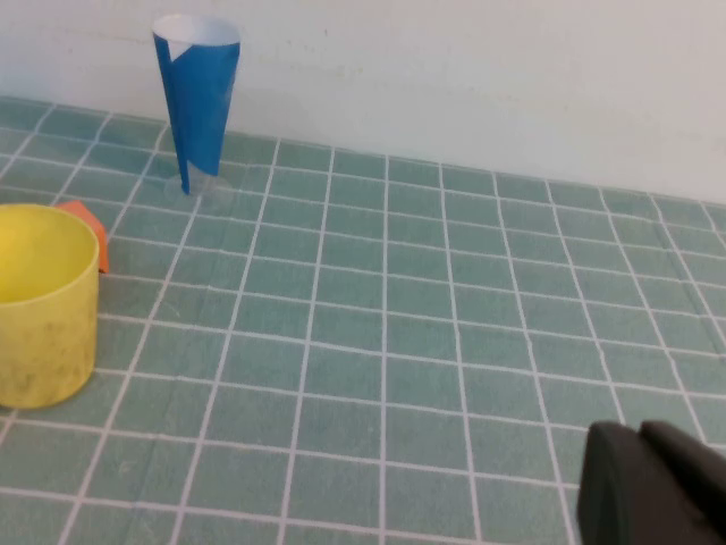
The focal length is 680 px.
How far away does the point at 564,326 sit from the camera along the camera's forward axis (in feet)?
1.608

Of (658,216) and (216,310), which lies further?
(658,216)

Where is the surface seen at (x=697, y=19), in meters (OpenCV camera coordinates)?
(0.272, -0.209, 0.547)

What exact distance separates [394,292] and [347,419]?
12.0 cm

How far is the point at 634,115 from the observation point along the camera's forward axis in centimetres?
60.7

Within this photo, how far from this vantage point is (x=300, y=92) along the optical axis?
59.9 centimetres

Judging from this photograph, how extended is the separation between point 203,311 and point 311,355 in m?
0.076

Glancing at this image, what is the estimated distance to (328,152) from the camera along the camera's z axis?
613mm

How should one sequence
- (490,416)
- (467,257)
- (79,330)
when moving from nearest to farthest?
(79,330) → (490,416) → (467,257)

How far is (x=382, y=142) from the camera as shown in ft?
2.064

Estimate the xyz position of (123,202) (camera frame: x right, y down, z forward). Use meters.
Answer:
(-0.172, -0.060, 0.512)

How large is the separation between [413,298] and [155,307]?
0.574ft

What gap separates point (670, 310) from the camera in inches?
20.60

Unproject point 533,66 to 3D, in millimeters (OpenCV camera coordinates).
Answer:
(150, -182, 577)

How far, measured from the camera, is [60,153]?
54.5 centimetres

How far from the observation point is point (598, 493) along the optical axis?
0.104m

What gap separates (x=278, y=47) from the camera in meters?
0.572

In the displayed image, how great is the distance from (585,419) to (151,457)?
25.9 cm

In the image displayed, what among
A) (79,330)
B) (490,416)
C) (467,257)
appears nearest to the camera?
(79,330)

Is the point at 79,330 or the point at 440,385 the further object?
the point at 440,385

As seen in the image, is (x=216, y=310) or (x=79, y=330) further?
(x=216, y=310)

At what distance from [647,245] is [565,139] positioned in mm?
121

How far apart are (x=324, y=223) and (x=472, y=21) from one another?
0.202m
